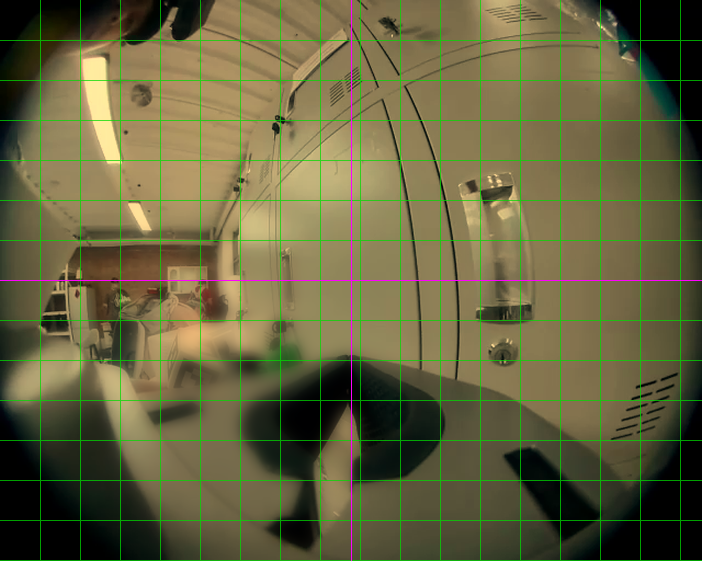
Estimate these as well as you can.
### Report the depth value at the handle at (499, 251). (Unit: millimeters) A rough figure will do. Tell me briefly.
Somewhere near 94mm.

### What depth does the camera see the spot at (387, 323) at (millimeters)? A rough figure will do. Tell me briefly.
Roughly 159mm.

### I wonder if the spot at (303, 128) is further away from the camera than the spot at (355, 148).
Yes.

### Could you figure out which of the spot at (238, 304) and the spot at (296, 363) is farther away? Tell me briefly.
That's the spot at (238, 304).

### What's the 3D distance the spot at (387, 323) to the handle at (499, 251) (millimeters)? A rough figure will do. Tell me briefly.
Somewhere around 115mm.

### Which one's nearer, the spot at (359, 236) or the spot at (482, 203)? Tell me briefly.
The closer one is the spot at (482, 203).

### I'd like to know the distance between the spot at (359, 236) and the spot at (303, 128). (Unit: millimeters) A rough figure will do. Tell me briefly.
The distance is about 277mm.

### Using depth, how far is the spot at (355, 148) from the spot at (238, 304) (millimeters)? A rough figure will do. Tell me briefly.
Just about 1826mm.

